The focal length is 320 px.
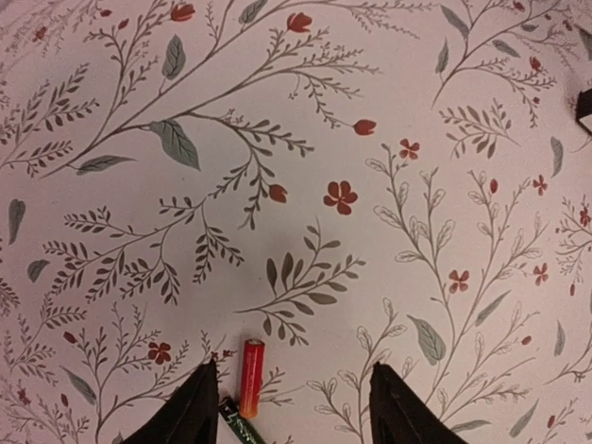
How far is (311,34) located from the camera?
16.2 centimetres

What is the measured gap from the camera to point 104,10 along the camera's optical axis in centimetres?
16.4

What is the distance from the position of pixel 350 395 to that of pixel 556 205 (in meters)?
0.170

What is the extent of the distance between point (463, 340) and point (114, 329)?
0.195m

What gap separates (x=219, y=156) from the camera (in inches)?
6.28

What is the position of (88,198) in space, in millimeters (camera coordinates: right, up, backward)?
(-119, 13, -159)

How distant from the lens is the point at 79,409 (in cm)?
15.3

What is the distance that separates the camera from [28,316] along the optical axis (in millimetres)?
156

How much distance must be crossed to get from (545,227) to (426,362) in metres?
0.110

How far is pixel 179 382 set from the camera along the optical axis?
0.155m

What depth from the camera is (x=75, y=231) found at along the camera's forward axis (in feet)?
0.518

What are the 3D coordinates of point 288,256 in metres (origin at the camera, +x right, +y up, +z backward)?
(-0.004, -0.017, -0.157)

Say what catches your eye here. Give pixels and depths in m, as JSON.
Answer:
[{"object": "dark battery", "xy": [238, 426], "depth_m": 0.146}]

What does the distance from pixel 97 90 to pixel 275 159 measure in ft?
0.400

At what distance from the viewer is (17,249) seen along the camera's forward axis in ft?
0.516
